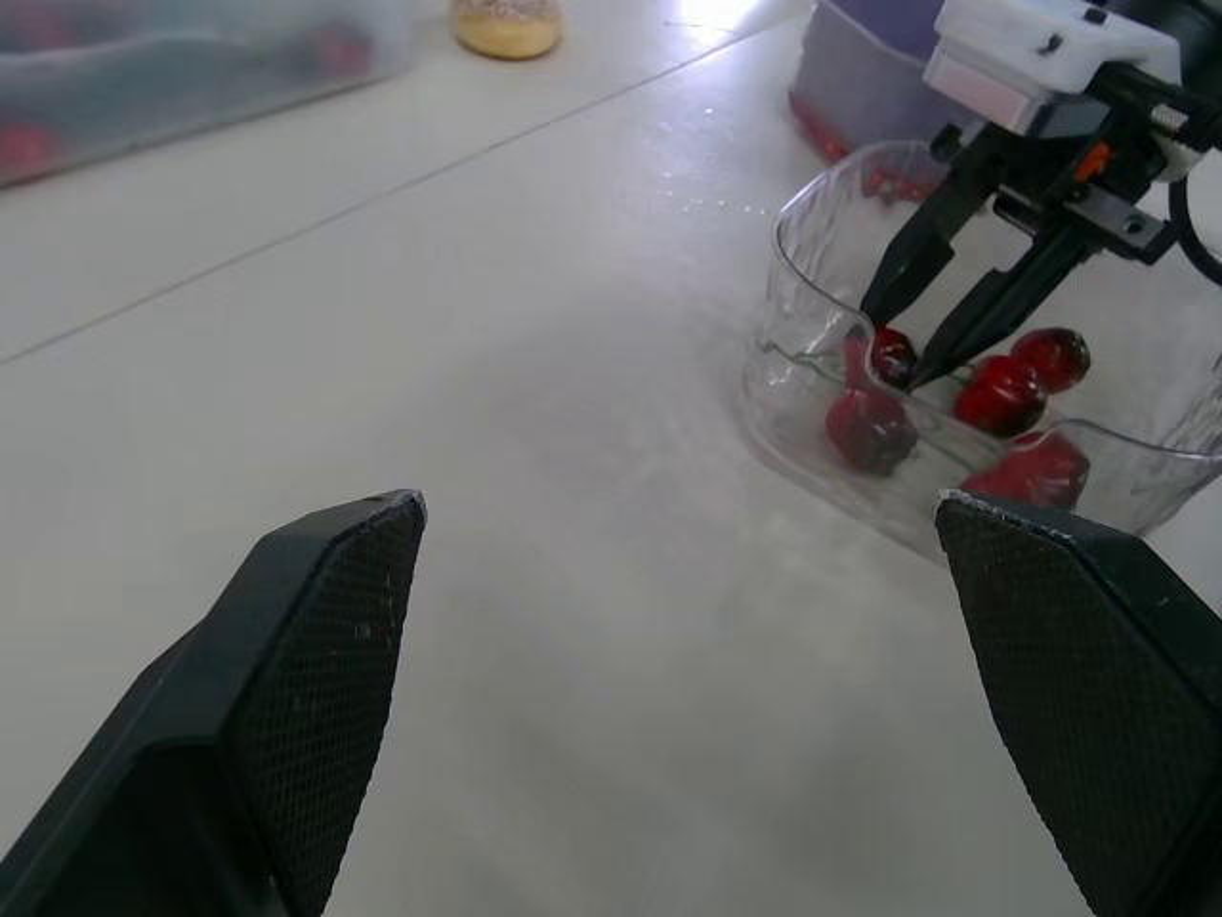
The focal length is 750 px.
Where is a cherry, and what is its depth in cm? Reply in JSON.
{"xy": [1054, 352], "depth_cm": 27.2}
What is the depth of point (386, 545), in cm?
8.6
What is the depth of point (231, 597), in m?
0.067
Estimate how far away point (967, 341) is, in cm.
27.2
